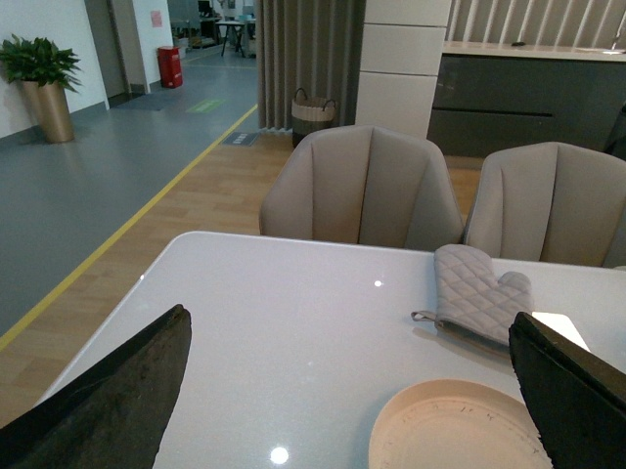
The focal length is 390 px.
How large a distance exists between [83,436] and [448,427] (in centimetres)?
45.7

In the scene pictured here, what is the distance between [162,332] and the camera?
8.5cm

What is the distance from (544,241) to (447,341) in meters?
0.48

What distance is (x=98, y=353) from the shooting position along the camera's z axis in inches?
20.90

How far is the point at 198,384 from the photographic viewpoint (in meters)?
0.49

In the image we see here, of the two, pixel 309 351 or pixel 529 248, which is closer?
pixel 309 351

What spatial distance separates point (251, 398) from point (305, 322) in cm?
15.3

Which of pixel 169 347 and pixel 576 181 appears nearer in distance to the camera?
pixel 169 347

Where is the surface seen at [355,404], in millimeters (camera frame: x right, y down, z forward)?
(52, 198, 468)

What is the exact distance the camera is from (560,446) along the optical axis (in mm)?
81

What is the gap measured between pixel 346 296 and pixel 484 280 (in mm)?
233

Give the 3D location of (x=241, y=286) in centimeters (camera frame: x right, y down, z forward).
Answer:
(-12.3, 8.1, 67.5)

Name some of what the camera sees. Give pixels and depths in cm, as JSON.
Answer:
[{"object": "grey quilted fabric oven mitt", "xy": [476, 294], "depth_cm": 61.8}, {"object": "shiny white table", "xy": [294, 323], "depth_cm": 59.5}, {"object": "round cream ceramic plate", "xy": [460, 430], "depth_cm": 43.3}]

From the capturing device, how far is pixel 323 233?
36.60 inches

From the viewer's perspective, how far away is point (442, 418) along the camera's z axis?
44.6 cm

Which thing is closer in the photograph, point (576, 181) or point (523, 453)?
point (523, 453)

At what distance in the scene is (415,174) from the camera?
85.1cm

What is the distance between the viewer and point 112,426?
68 millimetres
